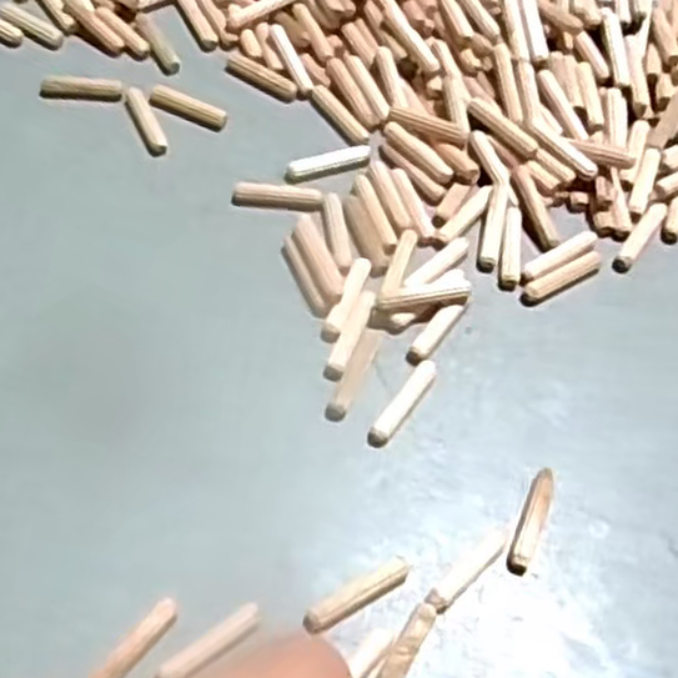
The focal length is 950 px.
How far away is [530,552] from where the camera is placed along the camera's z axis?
261 millimetres

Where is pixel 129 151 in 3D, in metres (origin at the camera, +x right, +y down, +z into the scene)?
(-0.073, -0.065, 0.326)

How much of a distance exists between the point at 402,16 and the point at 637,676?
8.98 inches

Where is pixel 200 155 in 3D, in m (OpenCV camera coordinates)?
(-0.048, -0.064, 0.328)

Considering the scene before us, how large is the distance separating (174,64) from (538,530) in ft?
0.680

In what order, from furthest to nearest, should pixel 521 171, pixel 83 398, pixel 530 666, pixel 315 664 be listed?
pixel 521 171, pixel 83 398, pixel 530 666, pixel 315 664

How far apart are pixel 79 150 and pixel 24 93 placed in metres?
0.035

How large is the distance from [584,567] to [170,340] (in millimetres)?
136

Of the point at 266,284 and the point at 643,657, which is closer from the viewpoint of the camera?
the point at 643,657

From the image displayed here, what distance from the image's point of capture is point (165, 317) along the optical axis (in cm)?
29.5

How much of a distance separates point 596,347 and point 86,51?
211 mm

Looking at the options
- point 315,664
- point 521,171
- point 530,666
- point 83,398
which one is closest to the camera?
point 315,664

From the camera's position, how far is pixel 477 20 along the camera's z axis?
0.336 m

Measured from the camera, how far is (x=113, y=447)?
0.273 metres

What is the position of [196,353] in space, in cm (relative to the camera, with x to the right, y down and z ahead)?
(-4.4, 0.5, 29.0)

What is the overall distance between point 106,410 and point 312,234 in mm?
86

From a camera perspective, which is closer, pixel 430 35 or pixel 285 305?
pixel 285 305

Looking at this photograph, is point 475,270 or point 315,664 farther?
point 475,270

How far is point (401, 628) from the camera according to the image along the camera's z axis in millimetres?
248

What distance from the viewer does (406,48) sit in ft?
1.111

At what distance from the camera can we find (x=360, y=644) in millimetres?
245

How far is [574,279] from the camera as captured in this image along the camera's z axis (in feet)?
1.007

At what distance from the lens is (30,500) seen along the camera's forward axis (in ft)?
0.866
